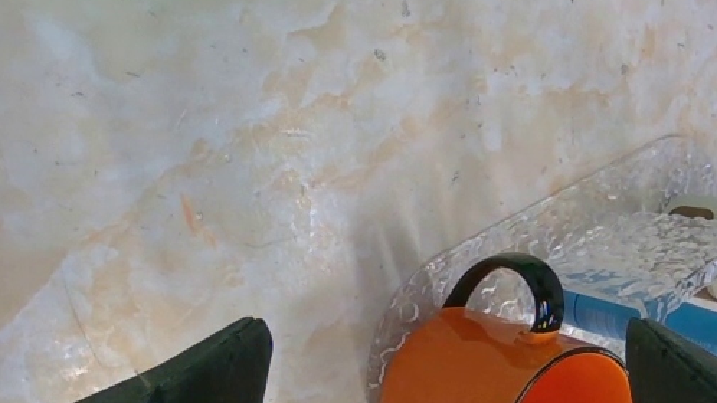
| tool tip to the orange cup | 4 inches |
